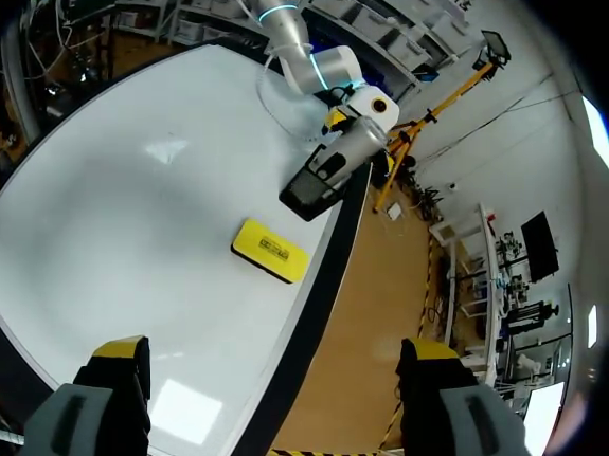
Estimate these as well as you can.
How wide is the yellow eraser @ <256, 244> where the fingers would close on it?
About 5.3 cm, judging by the image.
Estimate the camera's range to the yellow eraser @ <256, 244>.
It's about 30.8 cm away.
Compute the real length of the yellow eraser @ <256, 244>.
It's 11.1 cm long.
